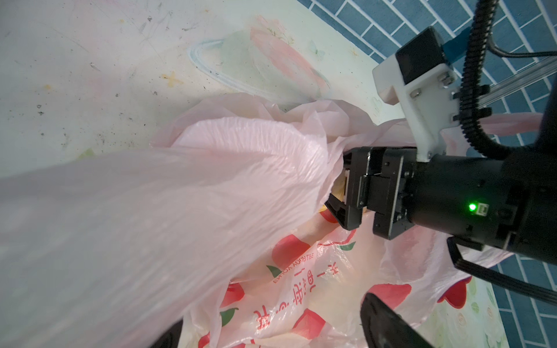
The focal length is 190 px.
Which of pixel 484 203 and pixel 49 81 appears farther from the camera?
pixel 49 81

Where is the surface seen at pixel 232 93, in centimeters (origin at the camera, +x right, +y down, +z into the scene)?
(-5.6, -13.0, 28.2)

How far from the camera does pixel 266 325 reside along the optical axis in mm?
155

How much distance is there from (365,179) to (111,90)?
10.61 inches

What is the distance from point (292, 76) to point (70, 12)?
29.5cm

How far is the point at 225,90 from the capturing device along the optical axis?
0.280 metres

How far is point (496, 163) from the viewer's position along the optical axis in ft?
0.374

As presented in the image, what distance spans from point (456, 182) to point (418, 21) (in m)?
0.584

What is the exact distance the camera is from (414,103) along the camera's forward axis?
0.485 ft

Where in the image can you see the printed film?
(301, 286)

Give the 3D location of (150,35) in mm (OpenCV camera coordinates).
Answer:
(-154, -185, 250)

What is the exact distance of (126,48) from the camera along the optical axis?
23.1 cm

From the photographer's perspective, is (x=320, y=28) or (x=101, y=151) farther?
(x=320, y=28)

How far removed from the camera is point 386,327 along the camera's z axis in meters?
0.072

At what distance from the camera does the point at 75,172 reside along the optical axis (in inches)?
6.93

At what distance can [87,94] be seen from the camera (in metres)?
0.200

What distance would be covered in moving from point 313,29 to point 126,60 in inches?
15.40

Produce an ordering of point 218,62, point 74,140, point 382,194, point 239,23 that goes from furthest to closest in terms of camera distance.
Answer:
point 239,23
point 218,62
point 74,140
point 382,194
